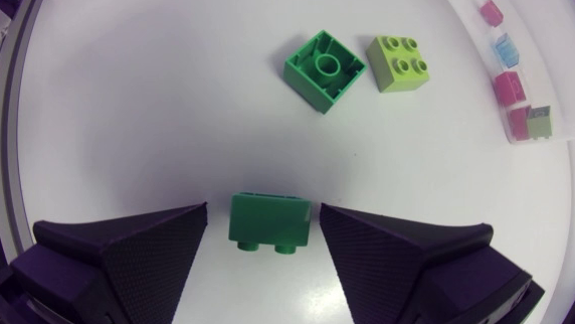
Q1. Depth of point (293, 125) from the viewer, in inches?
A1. It's about 5 inches away.

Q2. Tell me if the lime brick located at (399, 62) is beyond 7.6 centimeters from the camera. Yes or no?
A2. Yes.

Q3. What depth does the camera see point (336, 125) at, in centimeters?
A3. Roughly 13 centimeters.

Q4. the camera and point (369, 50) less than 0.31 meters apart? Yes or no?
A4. Yes.

